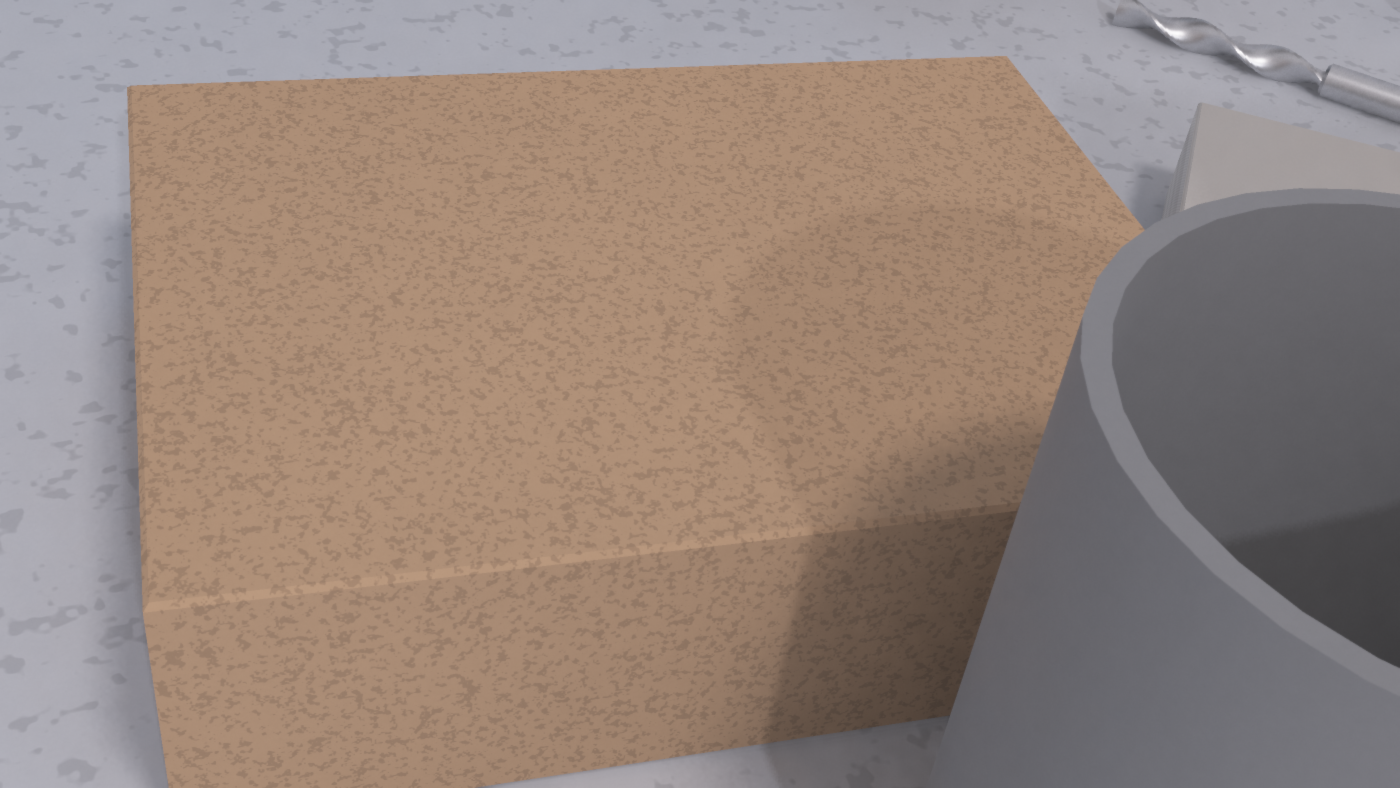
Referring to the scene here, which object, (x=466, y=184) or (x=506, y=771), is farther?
(x=466, y=184)

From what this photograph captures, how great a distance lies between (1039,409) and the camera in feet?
0.80

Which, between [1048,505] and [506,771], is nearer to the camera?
[1048,505]

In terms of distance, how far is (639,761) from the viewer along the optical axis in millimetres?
243

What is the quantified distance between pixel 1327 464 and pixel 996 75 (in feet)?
0.44

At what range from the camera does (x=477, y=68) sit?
392mm

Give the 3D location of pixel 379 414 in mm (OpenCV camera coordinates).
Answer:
(-44, 3, 227)

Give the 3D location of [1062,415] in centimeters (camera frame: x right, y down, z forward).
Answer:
(3.5, 0.2, 16.1)

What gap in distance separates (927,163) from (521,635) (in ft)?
0.40

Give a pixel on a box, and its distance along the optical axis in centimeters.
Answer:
(586, 406), 23.4 centimeters

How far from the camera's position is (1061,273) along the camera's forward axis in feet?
0.89

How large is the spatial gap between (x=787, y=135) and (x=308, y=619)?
0.438 feet

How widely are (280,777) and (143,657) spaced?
1.52 inches

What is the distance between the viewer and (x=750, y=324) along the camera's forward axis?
0.828 ft

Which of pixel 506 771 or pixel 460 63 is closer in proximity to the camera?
pixel 506 771

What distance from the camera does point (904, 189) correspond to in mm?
287

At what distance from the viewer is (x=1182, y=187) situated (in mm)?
342

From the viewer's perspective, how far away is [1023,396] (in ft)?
0.81
